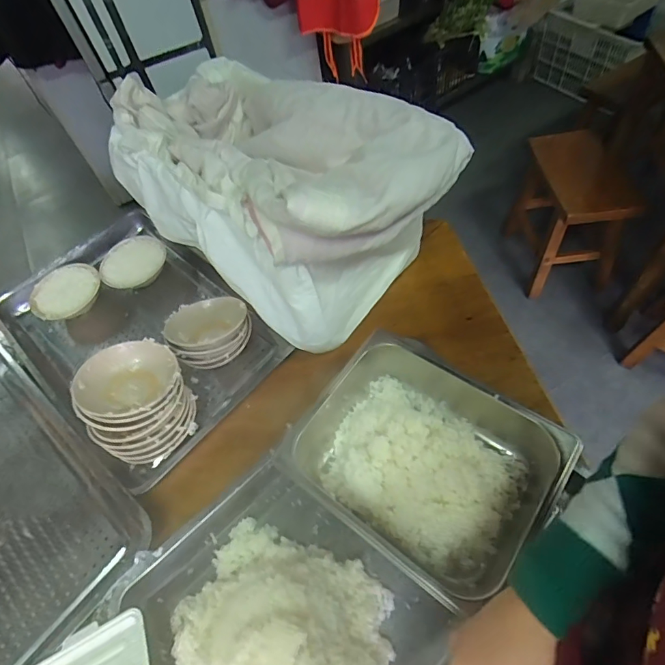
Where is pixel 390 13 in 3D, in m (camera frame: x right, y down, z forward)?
(0.222, -1.216, 1.636)

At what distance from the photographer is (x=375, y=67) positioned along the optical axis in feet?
6.475

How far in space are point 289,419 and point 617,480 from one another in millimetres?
504

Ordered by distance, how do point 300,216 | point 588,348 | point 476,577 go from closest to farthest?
point 300,216 → point 476,577 → point 588,348

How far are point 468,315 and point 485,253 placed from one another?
117.8cm

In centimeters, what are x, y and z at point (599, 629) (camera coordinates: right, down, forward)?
(23.5, 26.1, 39.5)

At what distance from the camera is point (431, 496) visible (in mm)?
609

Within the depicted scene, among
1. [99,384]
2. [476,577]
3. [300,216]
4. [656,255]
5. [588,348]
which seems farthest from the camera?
[588,348]

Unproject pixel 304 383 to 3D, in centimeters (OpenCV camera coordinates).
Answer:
(-5.0, 9.1, 79.3)

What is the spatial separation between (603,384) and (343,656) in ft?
4.681

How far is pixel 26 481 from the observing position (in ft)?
2.438

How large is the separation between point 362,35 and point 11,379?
5.242ft

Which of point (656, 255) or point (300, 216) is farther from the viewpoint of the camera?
point (656, 255)

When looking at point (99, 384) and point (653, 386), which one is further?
point (653, 386)

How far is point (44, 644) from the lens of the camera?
592 mm

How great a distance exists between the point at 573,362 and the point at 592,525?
4.603 ft

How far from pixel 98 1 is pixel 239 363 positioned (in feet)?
4.313

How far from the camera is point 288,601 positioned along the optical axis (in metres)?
0.521

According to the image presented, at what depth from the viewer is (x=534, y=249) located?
1.937 meters

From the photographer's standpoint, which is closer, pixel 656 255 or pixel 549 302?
pixel 656 255

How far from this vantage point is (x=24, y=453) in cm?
77.0

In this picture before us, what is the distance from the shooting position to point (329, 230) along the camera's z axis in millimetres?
520

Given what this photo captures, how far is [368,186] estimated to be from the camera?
569 millimetres
